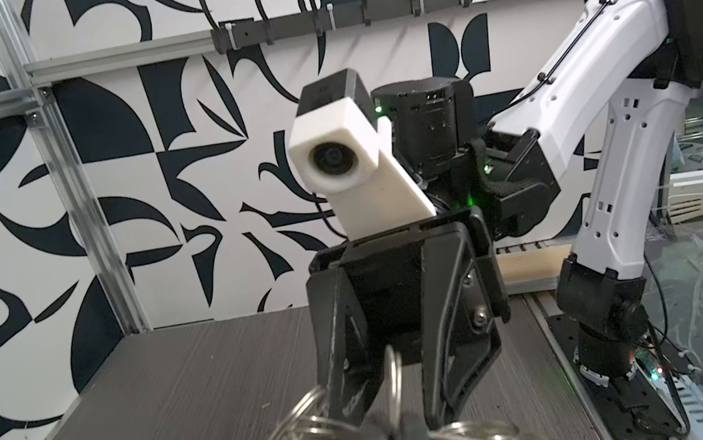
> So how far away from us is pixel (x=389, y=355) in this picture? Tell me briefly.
In camera coordinates, pixel (x=389, y=355) has a depth of 19.5 centimeters.
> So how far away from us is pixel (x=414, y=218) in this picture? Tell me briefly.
In camera coordinates, pixel (x=414, y=218) has a depth of 22.2 centimeters.
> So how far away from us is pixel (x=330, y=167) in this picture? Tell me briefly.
In camera coordinates, pixel (x=330, y=167) has a depth of 19.3 centimeters.
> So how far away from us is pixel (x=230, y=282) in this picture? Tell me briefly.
In camera coordinates, pixel (x=230, y=282) has a depth of 85.2 centimeters.
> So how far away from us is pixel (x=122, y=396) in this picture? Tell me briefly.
In camera coordinates, pixel (x=122, y=396) has a depth of 68.5 centimeters.
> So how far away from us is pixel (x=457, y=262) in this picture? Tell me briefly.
In camera coordinates, pixel (x=457, y=262) has a depth of 18.5 centimeters.
